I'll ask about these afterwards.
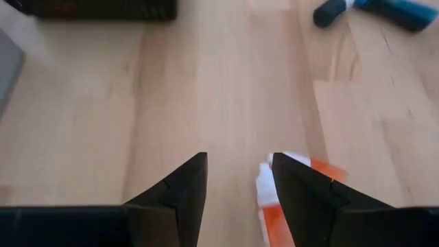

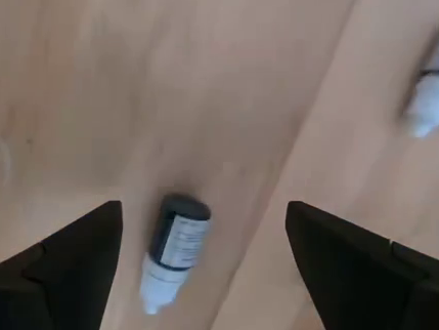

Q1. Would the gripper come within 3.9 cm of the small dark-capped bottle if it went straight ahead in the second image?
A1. yes

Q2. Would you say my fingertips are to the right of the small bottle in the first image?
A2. no

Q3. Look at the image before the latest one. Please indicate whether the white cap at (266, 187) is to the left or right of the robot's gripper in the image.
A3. right

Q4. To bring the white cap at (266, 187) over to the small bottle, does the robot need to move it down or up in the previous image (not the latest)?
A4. down

